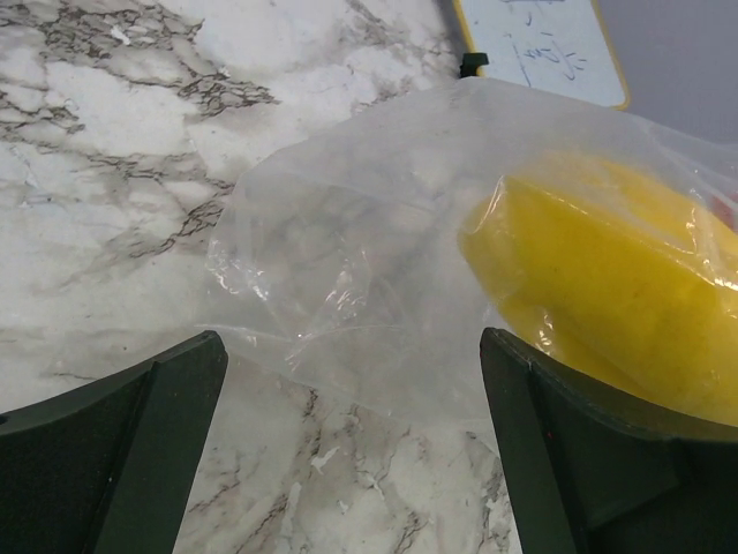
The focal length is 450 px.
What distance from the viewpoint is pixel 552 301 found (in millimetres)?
156

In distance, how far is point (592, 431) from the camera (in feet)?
0.250

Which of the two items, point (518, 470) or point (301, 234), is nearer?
point (518, 470)

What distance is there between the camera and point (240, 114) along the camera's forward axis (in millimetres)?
250

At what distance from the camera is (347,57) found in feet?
1.166

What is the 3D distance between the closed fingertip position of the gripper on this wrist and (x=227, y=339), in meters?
0.080

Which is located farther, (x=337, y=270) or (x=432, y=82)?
(x=432, y=82)

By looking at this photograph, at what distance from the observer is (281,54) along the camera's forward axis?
0.965 ft

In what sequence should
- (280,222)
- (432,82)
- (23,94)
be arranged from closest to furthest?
(23,94), (280,222), (432,82)

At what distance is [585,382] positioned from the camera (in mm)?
95

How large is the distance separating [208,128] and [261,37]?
0.309 feet

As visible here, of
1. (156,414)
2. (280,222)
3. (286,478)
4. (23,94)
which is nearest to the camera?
(156,414)

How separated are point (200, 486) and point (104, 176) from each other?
0.131 m

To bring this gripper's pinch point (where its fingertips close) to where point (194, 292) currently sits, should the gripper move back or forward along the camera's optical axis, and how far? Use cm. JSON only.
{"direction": "forward", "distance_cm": 4.9}

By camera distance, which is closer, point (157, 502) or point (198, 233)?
point (157, 502)

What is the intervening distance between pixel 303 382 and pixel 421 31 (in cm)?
42.6

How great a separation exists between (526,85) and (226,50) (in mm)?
397

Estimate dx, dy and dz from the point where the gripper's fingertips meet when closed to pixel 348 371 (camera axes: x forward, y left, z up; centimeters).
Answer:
(10.2, 0.6, -3.0)

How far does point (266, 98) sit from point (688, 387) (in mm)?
253

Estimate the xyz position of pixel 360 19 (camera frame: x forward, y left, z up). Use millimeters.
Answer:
(392, 11, 230)

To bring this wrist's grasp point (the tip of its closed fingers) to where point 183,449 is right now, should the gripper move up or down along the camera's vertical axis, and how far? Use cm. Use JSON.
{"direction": "down", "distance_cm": 2.4}

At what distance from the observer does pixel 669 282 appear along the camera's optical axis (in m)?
0.134

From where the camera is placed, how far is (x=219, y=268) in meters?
0.211

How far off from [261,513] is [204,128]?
0.185 metres

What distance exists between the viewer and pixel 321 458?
8.79 inches

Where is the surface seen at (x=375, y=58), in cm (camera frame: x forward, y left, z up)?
(39.0, -0.2, 19.5)

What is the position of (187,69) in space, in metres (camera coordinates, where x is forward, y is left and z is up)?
(0.232, 0.096, 0.110)
